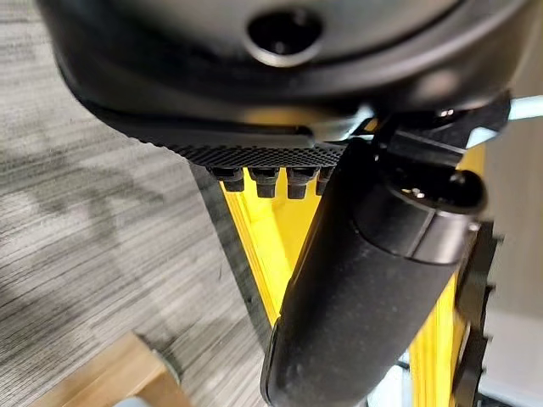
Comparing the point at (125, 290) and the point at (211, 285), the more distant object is the point at (211, 285).
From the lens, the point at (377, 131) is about six centimetres away.
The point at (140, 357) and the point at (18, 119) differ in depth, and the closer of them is the point at (18, 119).
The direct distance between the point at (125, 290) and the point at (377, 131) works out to sixty-nine centimetres.
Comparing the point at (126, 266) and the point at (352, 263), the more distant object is the point at (126, 266).
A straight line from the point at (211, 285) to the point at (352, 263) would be seventy-seven centimetres long.
